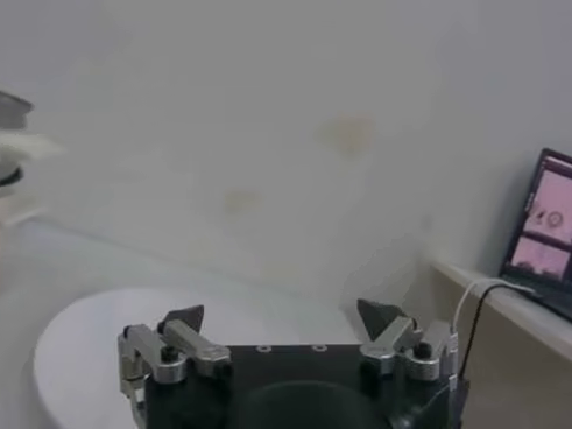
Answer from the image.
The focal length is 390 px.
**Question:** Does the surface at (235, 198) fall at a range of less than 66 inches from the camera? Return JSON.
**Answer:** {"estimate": true}

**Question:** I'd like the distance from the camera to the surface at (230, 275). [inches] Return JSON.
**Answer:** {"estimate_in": 28.6}

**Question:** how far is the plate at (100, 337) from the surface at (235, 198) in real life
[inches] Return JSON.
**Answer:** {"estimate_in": 14.4}

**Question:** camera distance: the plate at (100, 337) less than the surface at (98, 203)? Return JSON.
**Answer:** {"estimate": true}

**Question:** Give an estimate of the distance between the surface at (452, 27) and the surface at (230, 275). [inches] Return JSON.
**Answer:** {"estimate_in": 23.7}

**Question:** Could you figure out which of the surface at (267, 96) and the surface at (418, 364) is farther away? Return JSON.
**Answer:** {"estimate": "surface at (267, 96)"}

